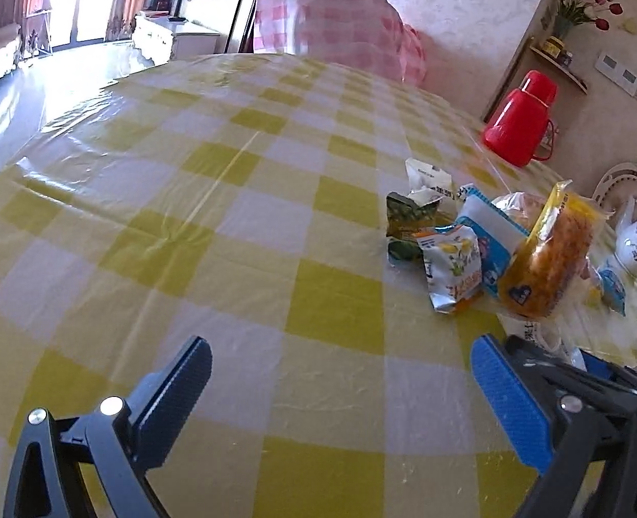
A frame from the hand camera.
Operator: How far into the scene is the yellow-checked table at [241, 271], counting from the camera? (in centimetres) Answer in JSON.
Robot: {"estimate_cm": 18.0}
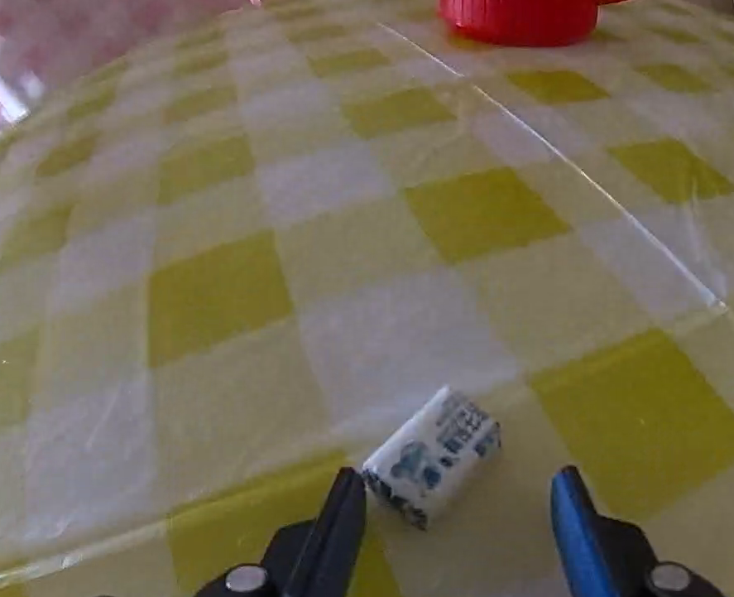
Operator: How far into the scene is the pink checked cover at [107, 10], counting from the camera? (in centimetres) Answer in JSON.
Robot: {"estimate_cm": 73.0}
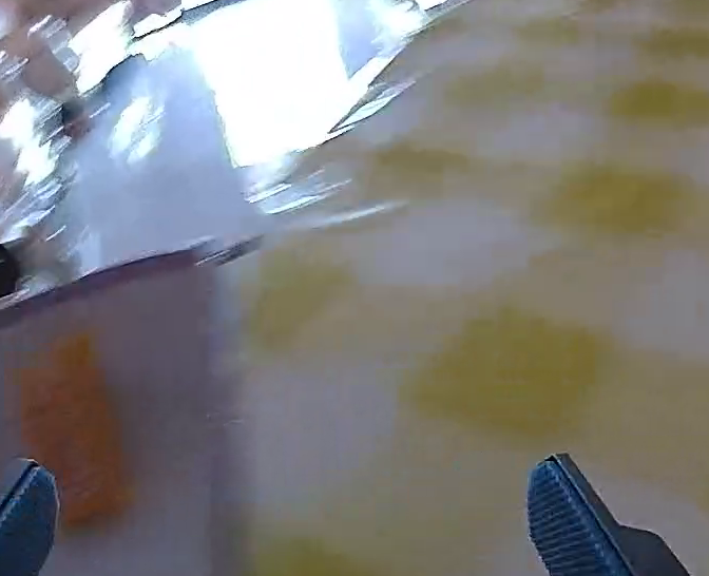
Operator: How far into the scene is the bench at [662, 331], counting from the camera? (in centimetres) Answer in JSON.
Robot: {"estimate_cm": 22.4}
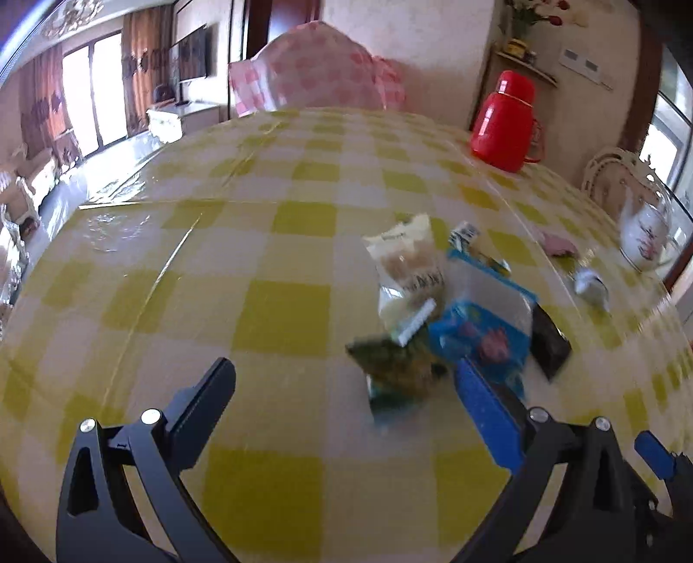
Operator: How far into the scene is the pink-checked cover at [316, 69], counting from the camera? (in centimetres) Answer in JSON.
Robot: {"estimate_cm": 81.6}
